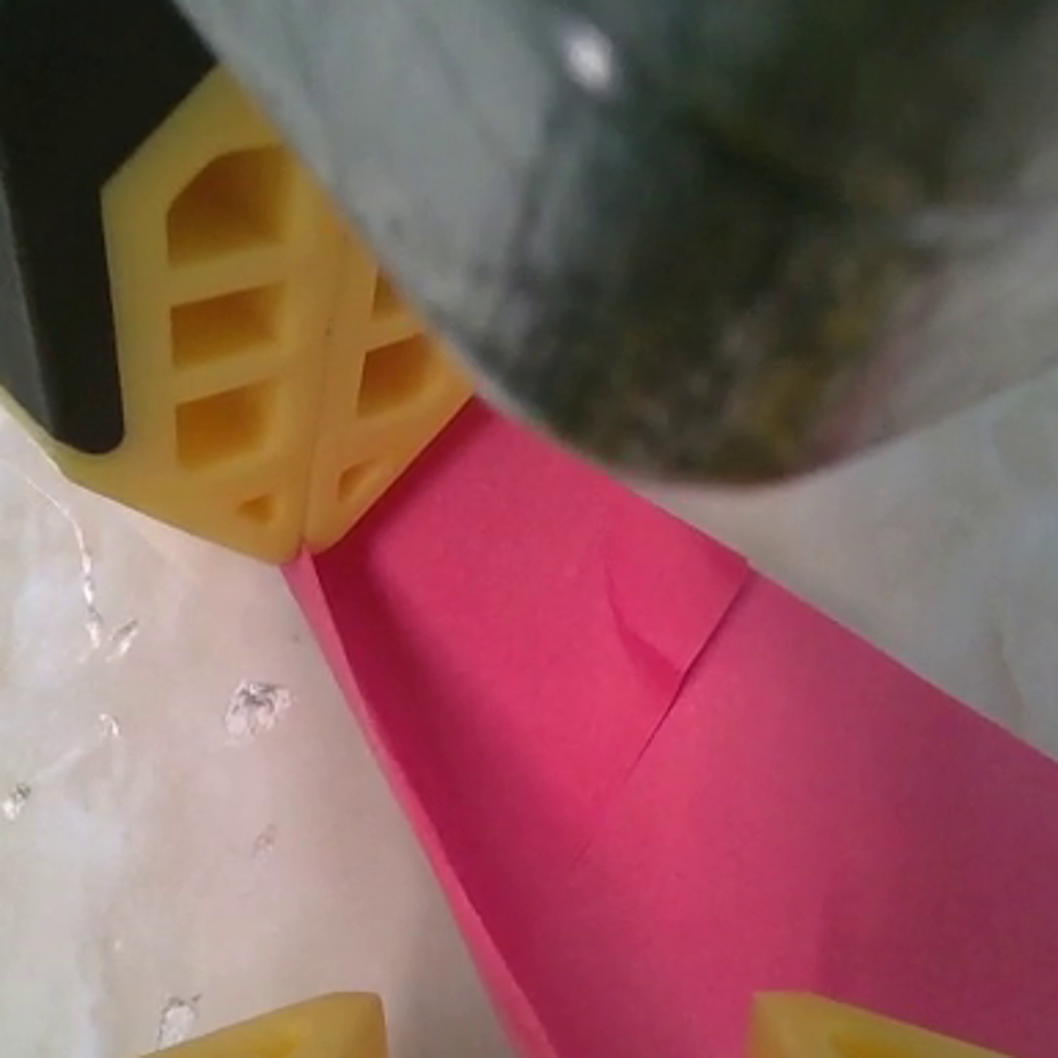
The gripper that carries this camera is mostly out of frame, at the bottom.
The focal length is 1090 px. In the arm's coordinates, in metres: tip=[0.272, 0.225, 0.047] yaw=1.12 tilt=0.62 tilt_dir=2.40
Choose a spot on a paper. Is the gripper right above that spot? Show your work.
Paper: at (682, 795)
Spot straight below the gripper: (505, 975)
Offset right in the image: about 0.023 m
Offset up in the image: about 0.021 m
Image right, in the arm's axes = (cos(yaw), sin(yaw)) = (cos(1.12), sin(1.12)) = (0.436, 0.900)
Image up, in the arm's axes = (-sin(yaw), cos(yaw)) = (-0.900, 0.436)
Move = offset right * image right + offset up * image up = 0.023 * (0.436, 0.900) + 0.021 * (-0.900, 0.436) = (-0.009, 0.030) m
Target = tip + move = (0.272, 0.225) + (-0.009, 0.030) = (0.263, 0.255) m
Distance to move = sqrt((-0.009)^2 + 0.030^2) = 0.031 m
Lined up (within 0.02 m)? 0.031 >= 0.02, so no
